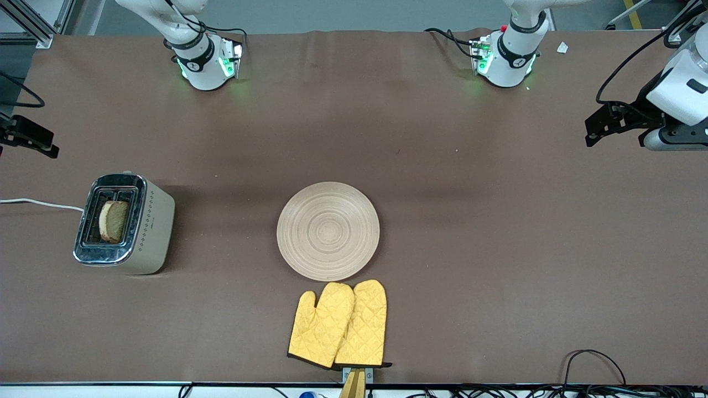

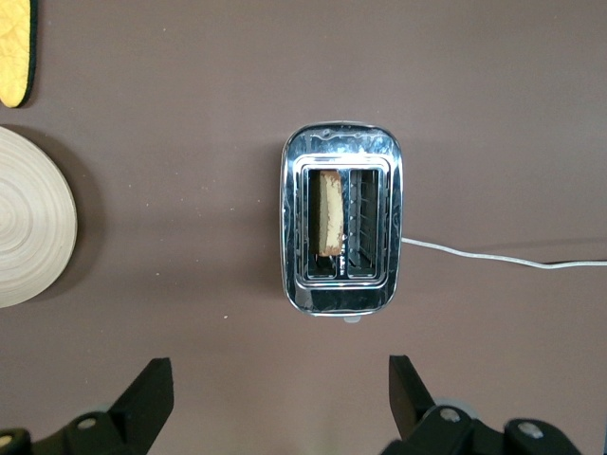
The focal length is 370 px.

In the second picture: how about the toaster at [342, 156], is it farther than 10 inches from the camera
Yes
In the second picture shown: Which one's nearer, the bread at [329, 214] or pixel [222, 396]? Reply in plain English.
The bread at [329, 214] is nearer.
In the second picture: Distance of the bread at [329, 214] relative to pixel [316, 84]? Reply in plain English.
Somewhere around 11.6 inches.
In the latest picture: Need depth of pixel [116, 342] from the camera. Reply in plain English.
The depth is 26.0 inches.
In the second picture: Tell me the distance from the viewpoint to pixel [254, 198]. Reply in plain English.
24.9 inches.
